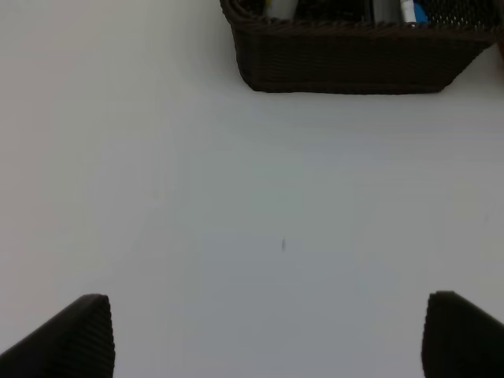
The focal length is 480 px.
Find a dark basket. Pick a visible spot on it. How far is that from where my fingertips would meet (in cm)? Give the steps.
Where the fingertips would meet: at (269, 308), depth: about 12.4 cm
Dark basket: at (354, 55), depth: about 47.4 cm
Ahead = object depth - fingertip depth = 47.4 - 12.4 = 35.0 cm
Right of the fingertips: about 9.4 cm
Down from the fingertips: about -16.5 cm
Distance = sqrt(ahead^2 + right^2 + down^2) = sqrt(35.0^2 + 9.4^2 + (-16.5)^2) = 39.8 cm
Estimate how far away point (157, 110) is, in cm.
49.5
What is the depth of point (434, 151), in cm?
51.1
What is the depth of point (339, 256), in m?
0.413
